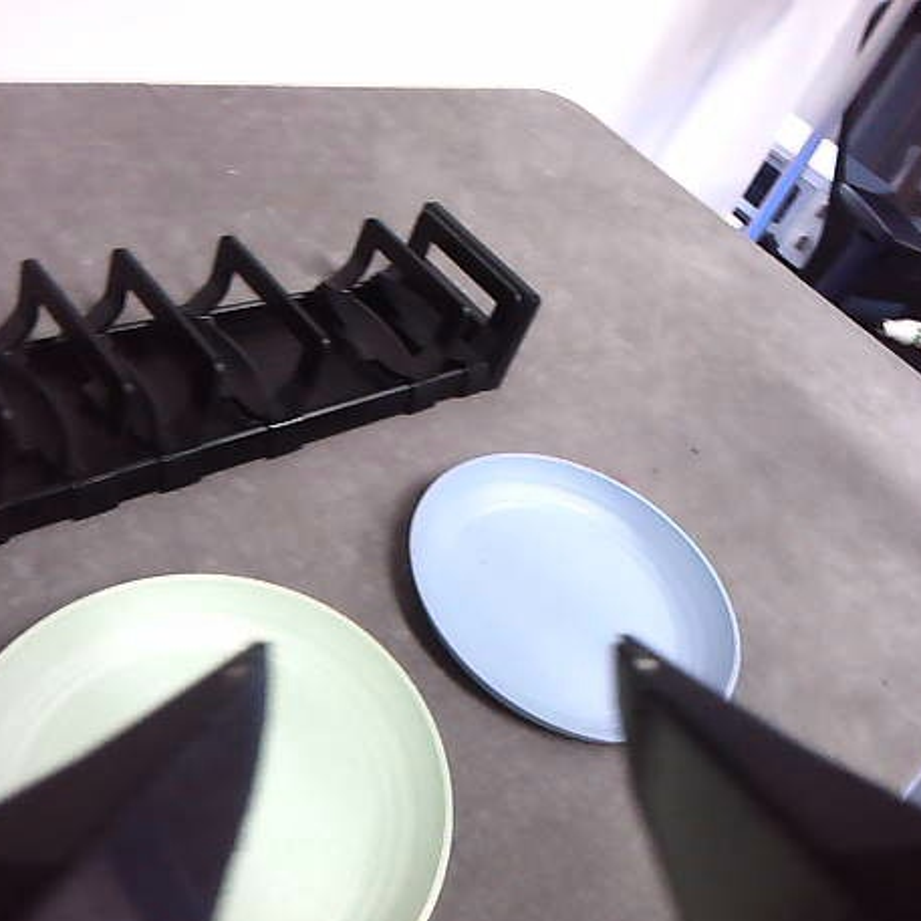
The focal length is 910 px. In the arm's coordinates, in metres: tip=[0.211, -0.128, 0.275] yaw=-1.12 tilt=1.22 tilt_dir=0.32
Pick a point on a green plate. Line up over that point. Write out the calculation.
Green plate: at (327, 776)
Going straight down, the gripper lands: below the image
Error right in the image ≈ 0.031 m
Error up in the image ≈ 0.134 m
Image right, in the arm's axes = (cos(yaw), sin(yaw)) = (cos(-1.12), sin(-1.12)) = (0.436, -0.900)
Image up, in the arm's axes = (-sin(yaw), cos(yaw)) = (0.900, 0.436)
Move = error right · image right + error up · image up = 0.031 · (0.436, -0.900) + 0.134 · (0.900, 0.436) = (0.134, 0.031) m
New position = tip + move = (0.211, -0.128) + (0.134, 0.031) = (0.345, -0.097) m
Distance to move = √(0.134² + 0.031²) = 0.138 m
Lined up already (within 0.02 m)? 0.138 ≥ 0.02, so no
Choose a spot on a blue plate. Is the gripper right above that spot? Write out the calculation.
Blue plate: at (569, 589)
Going straight down, the gripper lands: below the image
Error right in the image ≈ 0.164 m
Error up in the image ≈ 0.277 m
Image right, in the arm's axes = (cos(yaw), sin(yaw)) = (cos(-1.12), sin(-1.12)) = (0.436, -0.900)
Image up, in the arm's axes = (-sin(yaw), cos(yaw)) = (0.900, 0.436)
Move = error right · image right + error up · image up = 0.164 · (0.436, -0.900) + 0.277 · (0.900, 0.436) = (0.321, -0.027) m
New position = tip + move = (0.211, -0.128) + (0.321, -0.027) = (0.532, -0.155) m
Distance to move = √(0.321² + (-0.027)²) = 0.322 m
Lined up (within 0.02 m)? 0.322 ≥ 0.02, so no
